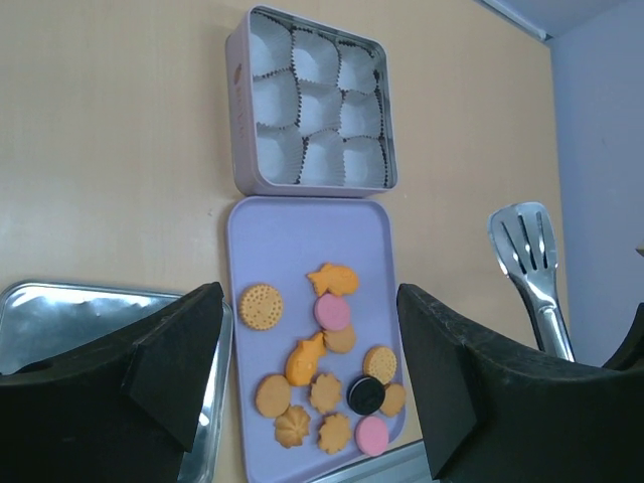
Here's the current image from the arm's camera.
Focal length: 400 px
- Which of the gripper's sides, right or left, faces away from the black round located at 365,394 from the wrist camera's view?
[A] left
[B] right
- [A] left
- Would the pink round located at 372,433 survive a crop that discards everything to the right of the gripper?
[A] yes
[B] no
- [B] no
